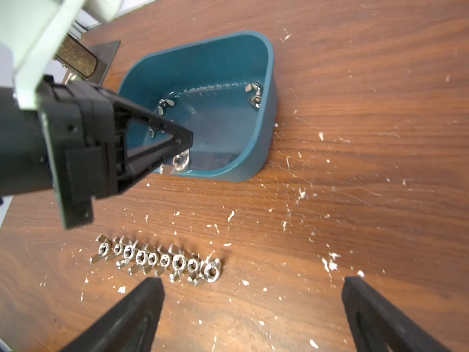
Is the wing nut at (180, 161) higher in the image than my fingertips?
yes
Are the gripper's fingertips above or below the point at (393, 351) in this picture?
above
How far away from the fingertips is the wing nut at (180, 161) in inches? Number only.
5.6
